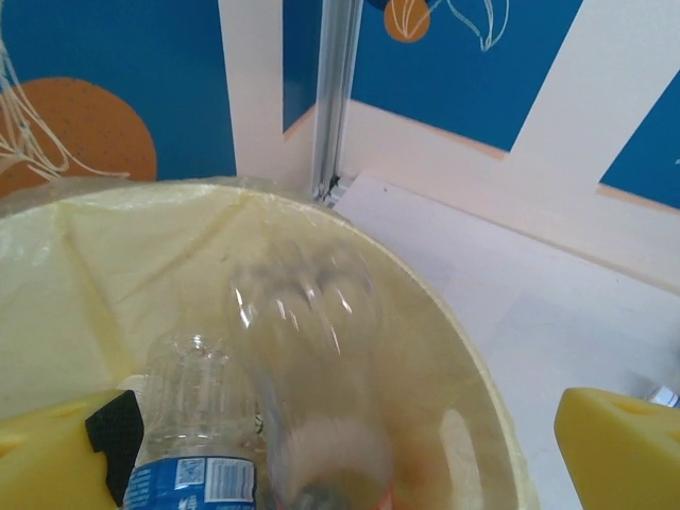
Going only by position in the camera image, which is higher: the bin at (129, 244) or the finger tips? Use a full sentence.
The bin at (129, 244) is higher in the camera image.
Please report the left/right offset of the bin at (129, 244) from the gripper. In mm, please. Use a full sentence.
To line the gripper up with the bin at (129, 244), it needs to move 122 mm left.
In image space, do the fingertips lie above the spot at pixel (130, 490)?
Yes.
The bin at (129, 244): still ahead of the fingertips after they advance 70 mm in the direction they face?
yes
